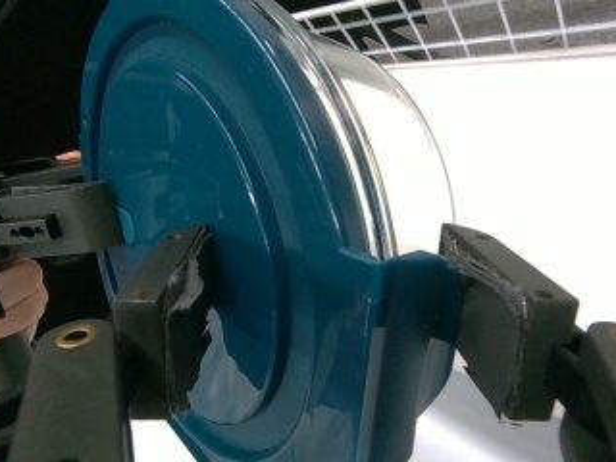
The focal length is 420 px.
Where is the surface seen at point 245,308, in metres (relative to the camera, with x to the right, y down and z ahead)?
(-0.014, 0.017, 0.092)

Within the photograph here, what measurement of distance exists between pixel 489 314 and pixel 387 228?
0.023 metres

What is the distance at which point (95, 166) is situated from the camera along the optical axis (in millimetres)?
178

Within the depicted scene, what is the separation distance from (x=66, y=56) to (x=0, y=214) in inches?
40.55

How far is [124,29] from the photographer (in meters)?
0.114

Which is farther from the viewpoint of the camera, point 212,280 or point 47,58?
point 47,58

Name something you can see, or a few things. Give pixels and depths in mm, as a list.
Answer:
- dark teal lid (208, 193): 96 mm

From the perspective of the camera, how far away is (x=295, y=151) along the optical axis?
7.2 centimetres

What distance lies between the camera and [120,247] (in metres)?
0.179

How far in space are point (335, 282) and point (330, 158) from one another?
20 millimetres

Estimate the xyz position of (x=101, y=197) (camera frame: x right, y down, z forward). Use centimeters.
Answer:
(-8.4, -1.4, 16.6)

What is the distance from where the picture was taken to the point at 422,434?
14.07 inches

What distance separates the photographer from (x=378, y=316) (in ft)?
0.208

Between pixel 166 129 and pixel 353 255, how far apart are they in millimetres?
71

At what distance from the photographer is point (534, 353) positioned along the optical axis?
67 mm

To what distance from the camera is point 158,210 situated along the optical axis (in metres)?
0.135

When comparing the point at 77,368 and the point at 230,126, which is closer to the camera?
the point at 77,368

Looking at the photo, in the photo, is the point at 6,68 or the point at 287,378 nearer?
the point at 287,378
